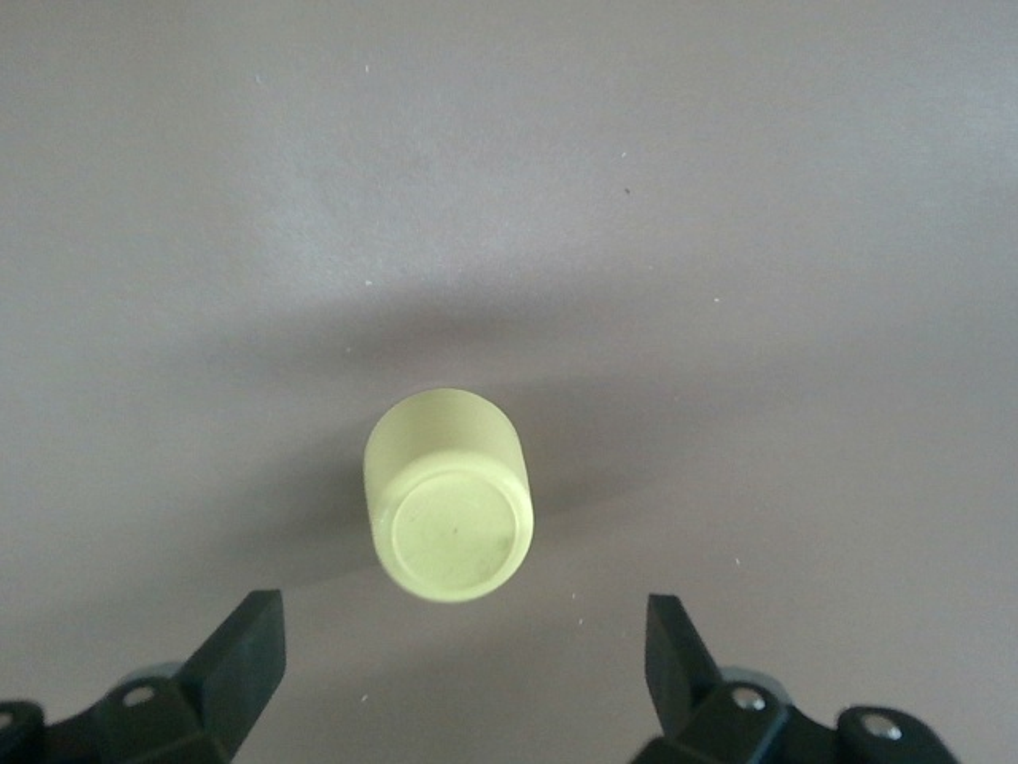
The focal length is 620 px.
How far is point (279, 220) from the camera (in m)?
0.27
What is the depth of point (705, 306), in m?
0.30
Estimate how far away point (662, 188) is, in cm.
28.9
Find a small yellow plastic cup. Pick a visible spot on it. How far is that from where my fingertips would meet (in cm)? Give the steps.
Where the fingertips would meet: pixel (472, 608), depth ≈ 16.4 cm
Small yellow plastic cup: pixel (450, 513), depth ≈ 21.0 cm
Forward = object depth − fingertip depth = 21.0 − 16.4 = 4.6 cm
Right of the fingertips ≈ -1.0 cm
Down from the fingertips ≈ -1.6 cm
Distance = √(forward² + right² + down²) = √(4.6² + (-1.0)² + (-1.6)²) = 5.0 cm
